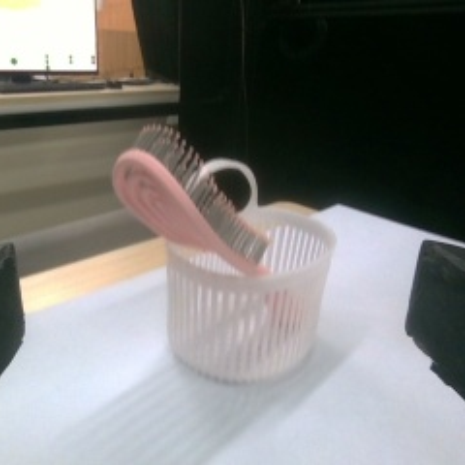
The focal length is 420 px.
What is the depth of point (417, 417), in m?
0.281
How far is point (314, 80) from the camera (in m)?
1.435
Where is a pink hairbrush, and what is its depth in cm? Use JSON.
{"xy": [167, 190], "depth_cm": 21.4}
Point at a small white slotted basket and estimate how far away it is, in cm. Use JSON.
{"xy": [243, 318], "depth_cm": 27.2}
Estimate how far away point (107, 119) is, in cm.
118.0
